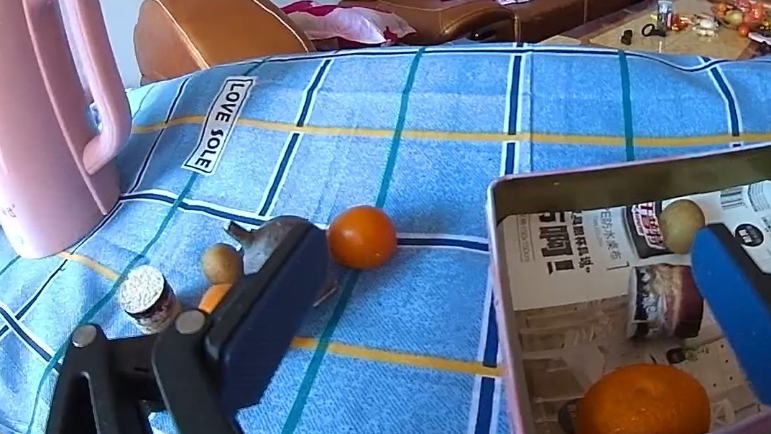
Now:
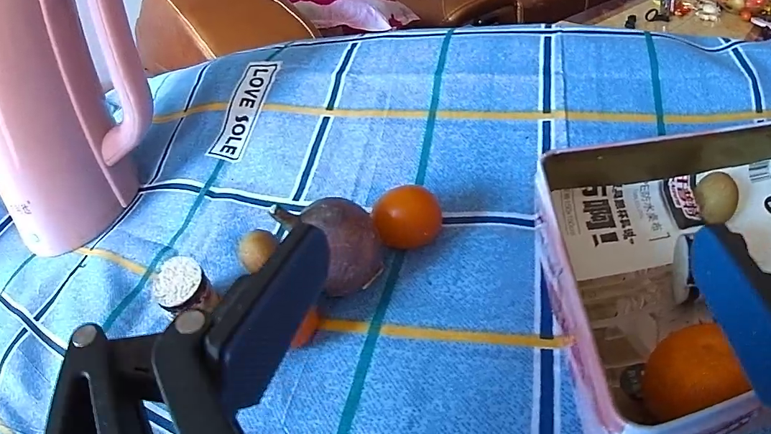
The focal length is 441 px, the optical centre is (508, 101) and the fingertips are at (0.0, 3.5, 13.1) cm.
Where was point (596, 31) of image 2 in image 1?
[568, 51]
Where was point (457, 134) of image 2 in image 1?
[421, 155]
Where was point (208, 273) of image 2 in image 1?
[173, 283]
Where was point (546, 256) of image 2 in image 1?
[496, 283]
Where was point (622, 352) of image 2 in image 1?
[564, 385]
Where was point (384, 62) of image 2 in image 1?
[355, 79]
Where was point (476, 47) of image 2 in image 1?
[445, 66]
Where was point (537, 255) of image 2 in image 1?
[490, 280]
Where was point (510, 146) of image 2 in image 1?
[473, 168]
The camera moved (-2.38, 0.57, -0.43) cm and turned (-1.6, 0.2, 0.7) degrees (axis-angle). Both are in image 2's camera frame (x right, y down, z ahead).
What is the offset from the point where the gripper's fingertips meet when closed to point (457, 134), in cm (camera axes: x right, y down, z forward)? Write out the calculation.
Same point in image 1: (421, 155)
Lens distortion: small
Corrected for the turn = (421, 155) rotated by (1.6, -0.2, -0.7) degrees = (420, 144)
Disparity in x = 420 - 457 = -37 px
Pixels from centre = 420 - 508 = -88 px
Depth = (focal length * move right - pixels from centre * move ahead) / disparity = (441 * (-2.38) - (-88) * (-0.43)) / (-37) = (-1049.58 - 37.84) / (-37) = -1087.42 / (-37) = 29.4 cm
Right of the camera = (x - centre x) * depth / focal length = (457 - 508) * 29.4 / 441 = -3.4 cm
Down from the camera = (y - centre y) * depth / focal length = (134 - 101) * 29.4 / 441 = 2.2 cm
Offset = (right, down, depth) - fingertips = (-3.4, 2.2, 29.4) - (0.0, 3.5, 13.1) = (-3.4, -1.3, 16.3) cm
Between the fingers? no
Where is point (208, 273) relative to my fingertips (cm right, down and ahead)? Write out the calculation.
Same point in image 1: (173, 283)
Lens distortion: too large to triangulate
Depth by eye: about 19.1 cm
Right of the camera: about -16.8 cm
Down from the camera: about 9.6 cm
Offset = (right, down, depth) - fingertips = (-16.8, 9.6, 19.1) - (0.0, 3.5, 13.1) = (-16.8, 6.1, 6.0) cm
Between the fingers? no
